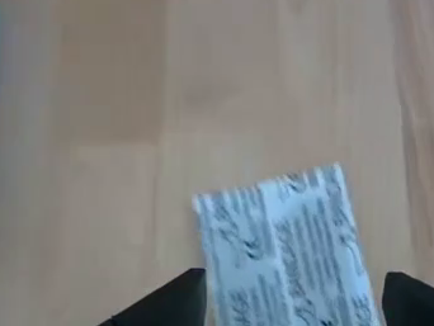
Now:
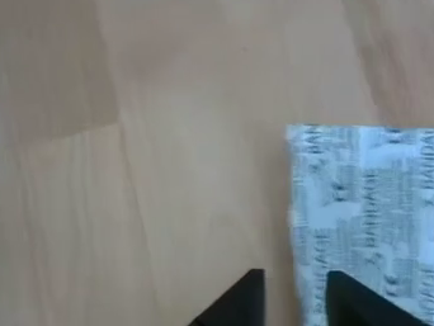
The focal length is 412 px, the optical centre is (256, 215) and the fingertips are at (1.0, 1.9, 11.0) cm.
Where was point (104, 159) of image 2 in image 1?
[134, 175]
